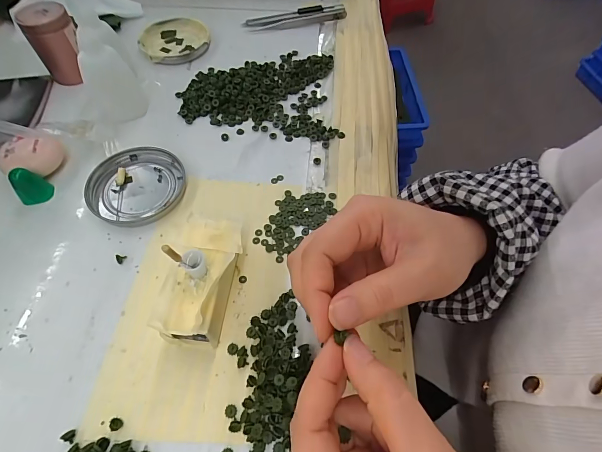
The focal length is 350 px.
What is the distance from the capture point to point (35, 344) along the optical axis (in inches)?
9.13

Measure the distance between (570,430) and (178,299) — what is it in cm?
23.0

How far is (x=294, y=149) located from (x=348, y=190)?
69 millimetres

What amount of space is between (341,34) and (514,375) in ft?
1.30

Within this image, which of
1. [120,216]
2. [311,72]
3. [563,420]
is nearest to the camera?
[563,420]

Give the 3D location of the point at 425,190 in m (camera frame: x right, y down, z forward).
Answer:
(0.086, -0.024, 0.239)

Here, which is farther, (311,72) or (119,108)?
(311,72)

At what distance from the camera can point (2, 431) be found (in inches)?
8.11

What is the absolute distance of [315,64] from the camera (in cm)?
38.6

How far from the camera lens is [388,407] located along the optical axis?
5.83 inches

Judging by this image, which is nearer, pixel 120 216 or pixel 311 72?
pixel 120 216

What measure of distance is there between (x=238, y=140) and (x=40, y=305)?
0.20 meters

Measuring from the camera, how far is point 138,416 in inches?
8.27

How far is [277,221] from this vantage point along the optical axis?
0.28m

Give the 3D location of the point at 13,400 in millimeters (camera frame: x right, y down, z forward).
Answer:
(-177, 107, 215)

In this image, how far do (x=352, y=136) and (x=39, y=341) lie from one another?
0.29 m

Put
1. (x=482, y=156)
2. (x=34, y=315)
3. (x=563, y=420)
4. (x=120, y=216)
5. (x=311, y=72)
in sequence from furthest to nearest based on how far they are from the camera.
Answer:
1. (x=482, y=156)
2. (x=311, y=72)
3. (x=120, y=216)
4. (x=34, y=315)
5. (x=563, y=420)

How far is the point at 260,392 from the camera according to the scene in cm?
21.1

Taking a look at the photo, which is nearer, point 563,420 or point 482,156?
point 563,420

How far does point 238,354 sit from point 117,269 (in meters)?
0.11

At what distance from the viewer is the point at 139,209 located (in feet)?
0.94

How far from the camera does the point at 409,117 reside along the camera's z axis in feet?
3.29

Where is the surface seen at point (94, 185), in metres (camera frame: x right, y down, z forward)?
(-0.174, -0.034, 0.294)
